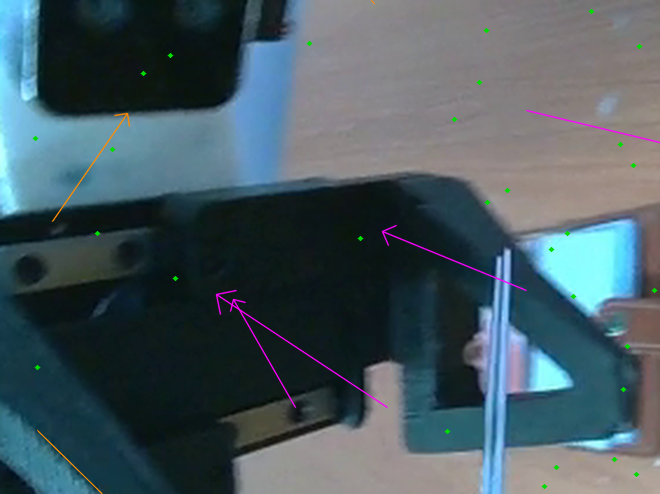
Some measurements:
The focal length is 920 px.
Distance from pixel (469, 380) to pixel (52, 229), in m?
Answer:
0.093 m
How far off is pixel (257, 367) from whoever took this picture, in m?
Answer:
0.209 m
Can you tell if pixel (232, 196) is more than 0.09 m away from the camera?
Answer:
yes
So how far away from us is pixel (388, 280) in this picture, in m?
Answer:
0.217 m
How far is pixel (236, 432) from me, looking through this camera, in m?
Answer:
0.208 m
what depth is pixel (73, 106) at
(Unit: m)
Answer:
0.179 m
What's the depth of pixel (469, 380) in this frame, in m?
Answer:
0.207 m
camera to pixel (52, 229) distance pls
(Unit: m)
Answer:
0.186 m
